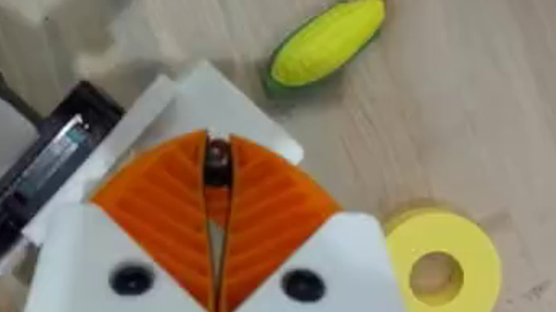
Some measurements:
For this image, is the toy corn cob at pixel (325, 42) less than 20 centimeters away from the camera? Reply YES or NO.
NO
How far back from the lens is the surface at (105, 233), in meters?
0.14 meters
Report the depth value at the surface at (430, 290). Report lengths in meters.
0.42 meters
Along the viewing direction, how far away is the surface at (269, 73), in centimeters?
36 centimeters
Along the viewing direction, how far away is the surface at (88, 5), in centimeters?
36 centimeters
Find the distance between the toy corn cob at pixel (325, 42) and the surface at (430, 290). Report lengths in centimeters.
19 centimeters
